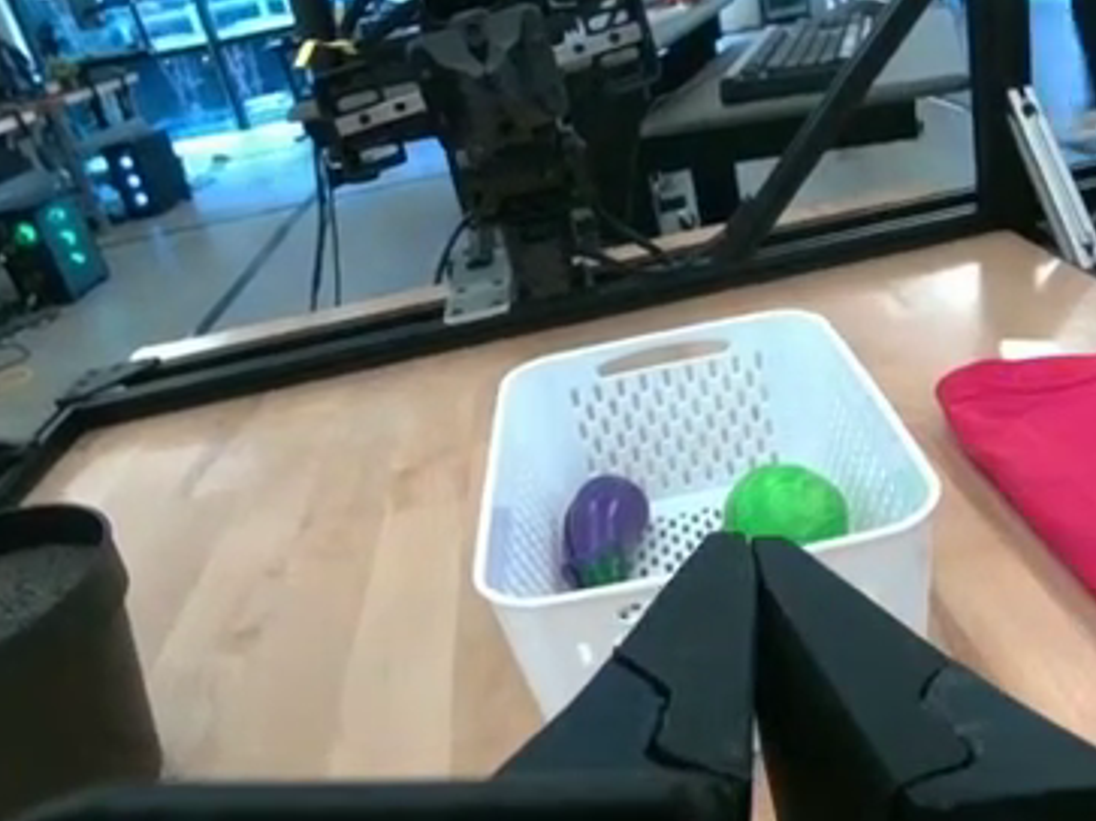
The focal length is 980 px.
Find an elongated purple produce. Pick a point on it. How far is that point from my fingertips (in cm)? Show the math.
Where the fingertips would meet: pixel (760, 588), depth ~ 11.0 cm
Elongated purple produce: pixel (605, 529), depth ~ 42.0 cm
Forward = object depth - fingertip depth = 42.0 - 11.0 = 31.0 cm
Right of the fingertips ~ -3.8 cm
Down from the fingertips ~ 2.9 cm
Straight-line distance = sqrt(forward**2 + right**2 + down**2) = sqrt(31.0**2 + (-3.8)**2 + 2.9**2) = 31.4 cm
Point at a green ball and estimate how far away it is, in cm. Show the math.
Pixel: (786, 502)
Opposite edges: (726, 504), (846, 504)
Span in pixels = 846 - 726 = 120 px
Actual span ~ 4.8 cm
Distance = focal length * actual span / span in pixels = 980 * 4.8 / 120 = 39.2 cm
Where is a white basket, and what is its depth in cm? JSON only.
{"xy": [671, 408], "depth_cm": 46.6}
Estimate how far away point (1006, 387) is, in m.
0.490
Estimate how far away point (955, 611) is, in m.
0.375
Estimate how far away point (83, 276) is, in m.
4.061
